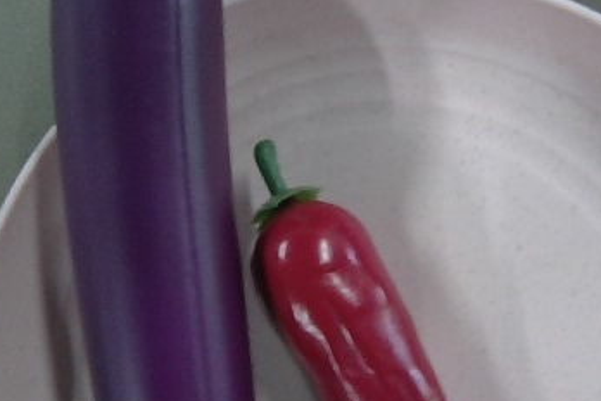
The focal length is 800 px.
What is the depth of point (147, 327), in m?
0.18
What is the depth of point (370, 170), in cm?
22.9
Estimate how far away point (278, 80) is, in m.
0.23
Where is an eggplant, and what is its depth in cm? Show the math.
Pixel: (139, 49)
Opposite edges: (64, 195), (231, 180)
Span in the image = √((231 - 64)² + (195 - 180)²) = 168 px
Actual span ≈ 3.8 cm
Depth = focal length · actual span / span in the image = 800 · 3.8 / 168 = 18.1 cm
